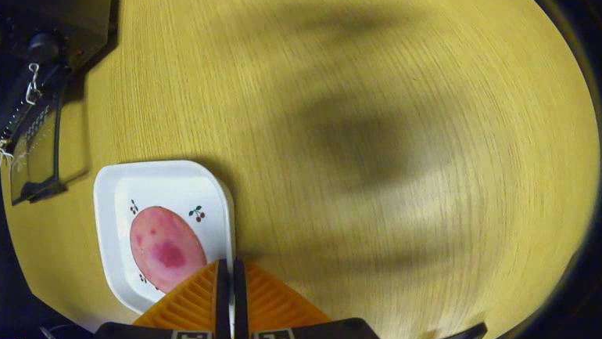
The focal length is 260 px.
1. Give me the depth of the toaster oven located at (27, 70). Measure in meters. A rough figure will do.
0.13
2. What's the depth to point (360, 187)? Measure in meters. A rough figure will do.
0.16
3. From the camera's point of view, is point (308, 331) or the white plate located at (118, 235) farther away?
white plate located at (118, 235)
